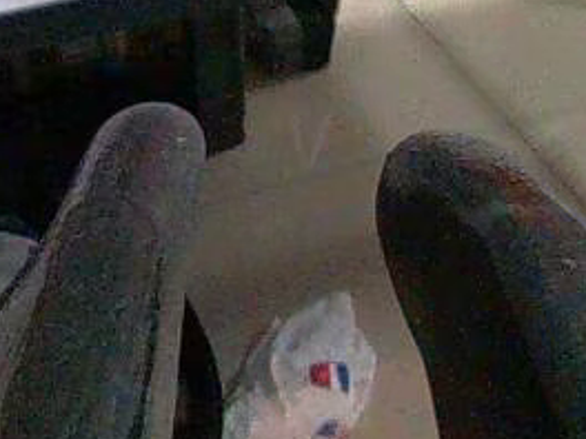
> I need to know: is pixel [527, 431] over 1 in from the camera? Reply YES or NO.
YES.
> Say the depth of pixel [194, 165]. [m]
0.099 m.
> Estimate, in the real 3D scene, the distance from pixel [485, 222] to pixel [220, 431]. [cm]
84.1 cm.
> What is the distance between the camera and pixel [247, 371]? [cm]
100.1 cm.
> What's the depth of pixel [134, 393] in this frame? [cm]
6.2 cm.
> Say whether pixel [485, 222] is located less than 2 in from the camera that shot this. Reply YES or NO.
NO.
